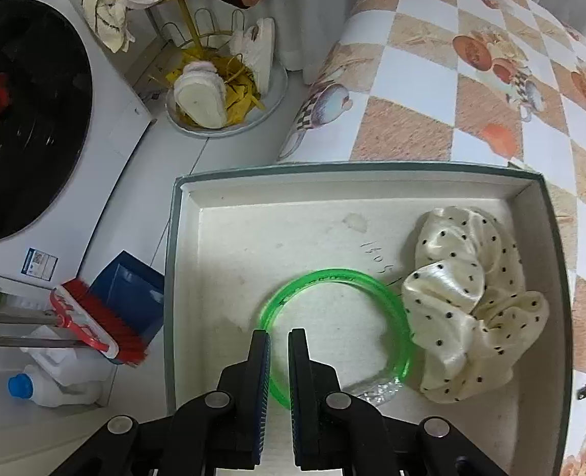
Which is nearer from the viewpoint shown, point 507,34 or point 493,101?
point 493,101

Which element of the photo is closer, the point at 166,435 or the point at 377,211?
the point at 166,435

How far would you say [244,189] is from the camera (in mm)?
163

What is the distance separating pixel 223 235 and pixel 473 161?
171 mm

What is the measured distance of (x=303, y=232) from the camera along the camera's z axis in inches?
6.76

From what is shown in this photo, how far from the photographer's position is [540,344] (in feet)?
0.429

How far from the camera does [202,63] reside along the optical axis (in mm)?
657

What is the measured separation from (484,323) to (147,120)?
99.2cm

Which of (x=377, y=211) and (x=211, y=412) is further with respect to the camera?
(x=377, y=211)

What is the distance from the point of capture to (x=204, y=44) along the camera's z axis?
2.819 ft

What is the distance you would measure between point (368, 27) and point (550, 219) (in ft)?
0.706

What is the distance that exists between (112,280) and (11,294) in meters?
0.291

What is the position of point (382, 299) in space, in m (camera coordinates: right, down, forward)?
(0.045, 0.030, 0.151)

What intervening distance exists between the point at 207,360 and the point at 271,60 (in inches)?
32.26

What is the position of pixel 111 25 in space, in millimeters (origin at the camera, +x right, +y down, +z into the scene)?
(-373, -459, 467)

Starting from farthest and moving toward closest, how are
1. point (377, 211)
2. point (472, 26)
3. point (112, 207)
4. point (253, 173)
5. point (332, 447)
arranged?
point (112, 207) → point (472, 26) → point (377, 211) → point (253, 173) → point (332, 447)

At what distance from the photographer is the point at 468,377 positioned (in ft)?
0.370

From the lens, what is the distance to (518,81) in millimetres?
211

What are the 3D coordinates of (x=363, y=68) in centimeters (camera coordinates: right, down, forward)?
(5.5, -12.9, 21.2)

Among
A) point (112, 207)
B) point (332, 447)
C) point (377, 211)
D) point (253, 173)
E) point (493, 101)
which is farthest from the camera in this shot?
point (112, 207)

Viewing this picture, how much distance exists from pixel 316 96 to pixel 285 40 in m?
0.732

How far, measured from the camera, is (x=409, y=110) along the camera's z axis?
198mm

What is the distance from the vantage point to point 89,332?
1.721ft
